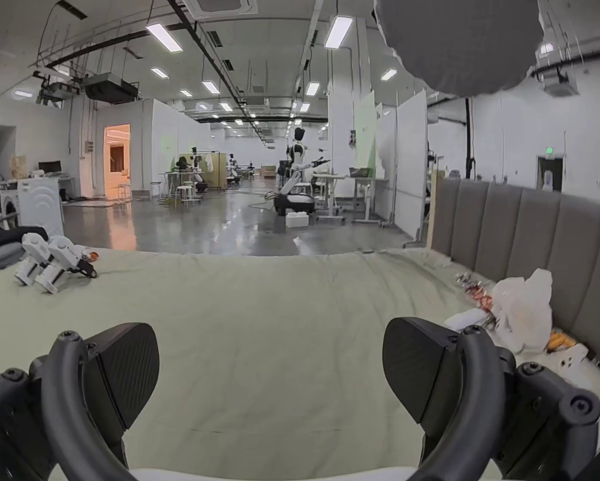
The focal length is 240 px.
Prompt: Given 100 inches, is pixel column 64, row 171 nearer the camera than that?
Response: No

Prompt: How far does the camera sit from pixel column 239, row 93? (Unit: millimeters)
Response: Roughly 6647 millimeters.

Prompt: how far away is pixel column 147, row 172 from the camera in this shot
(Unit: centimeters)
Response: I'd estimate 571.8 centimeters.

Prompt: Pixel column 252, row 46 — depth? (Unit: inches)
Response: About 210.1 inches.

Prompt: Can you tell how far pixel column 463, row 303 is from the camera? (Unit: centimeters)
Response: Its depth is about 62.0 centimeters.

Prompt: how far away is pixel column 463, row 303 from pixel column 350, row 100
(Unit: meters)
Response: That's roughly 5.956 meters.

